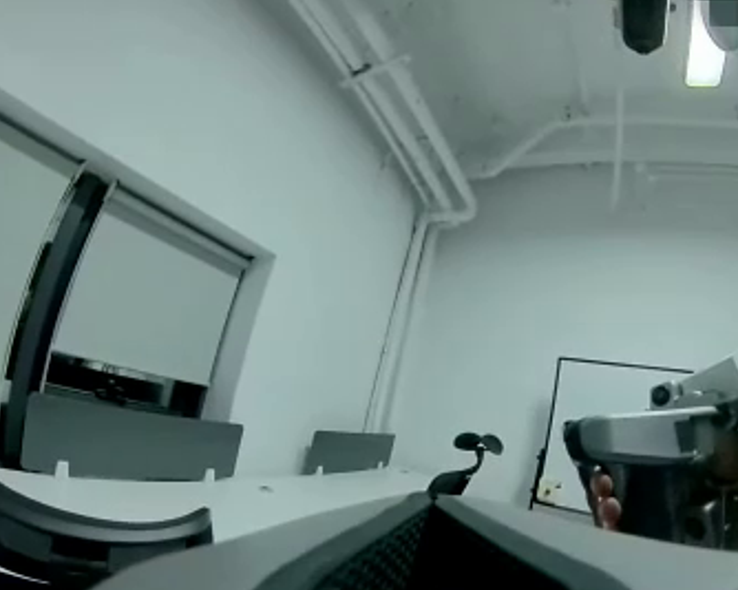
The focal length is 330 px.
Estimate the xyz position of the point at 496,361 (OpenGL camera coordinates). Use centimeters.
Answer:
(91.2, -47.4, -224.8)

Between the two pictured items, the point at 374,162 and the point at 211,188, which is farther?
the point at 374,162

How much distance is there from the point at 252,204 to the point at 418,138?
1297mm

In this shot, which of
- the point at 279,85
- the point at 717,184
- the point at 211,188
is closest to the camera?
the point at 211,188

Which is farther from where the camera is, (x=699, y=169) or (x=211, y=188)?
(x=699, y=169)

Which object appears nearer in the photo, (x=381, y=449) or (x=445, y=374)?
(x=381, y=449)

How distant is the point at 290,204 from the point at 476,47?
5.649 ft

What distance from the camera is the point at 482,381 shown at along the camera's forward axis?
224.3 cm

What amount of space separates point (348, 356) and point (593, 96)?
260.7 cm

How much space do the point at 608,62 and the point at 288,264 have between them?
96.74 inches

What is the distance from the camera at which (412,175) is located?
2364 mm

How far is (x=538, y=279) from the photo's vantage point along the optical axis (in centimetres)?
231.8

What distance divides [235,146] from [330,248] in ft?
2.473

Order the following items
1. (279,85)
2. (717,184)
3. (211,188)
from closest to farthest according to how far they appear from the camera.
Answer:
(211,188) < (279,85) < (717,184)

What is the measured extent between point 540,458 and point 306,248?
180.8 cm

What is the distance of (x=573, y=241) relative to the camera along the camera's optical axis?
89.92 inches

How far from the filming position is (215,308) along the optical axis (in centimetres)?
157.5

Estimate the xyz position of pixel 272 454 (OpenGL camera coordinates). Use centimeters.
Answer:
(-50.9, -79.3, -157.8)

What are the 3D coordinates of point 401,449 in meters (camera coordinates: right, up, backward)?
(0.218, -1.162, -2.328)

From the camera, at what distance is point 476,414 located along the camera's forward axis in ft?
7.114

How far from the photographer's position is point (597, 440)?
0.488 feet

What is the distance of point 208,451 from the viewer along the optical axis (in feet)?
4.043

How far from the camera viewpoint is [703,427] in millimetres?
133
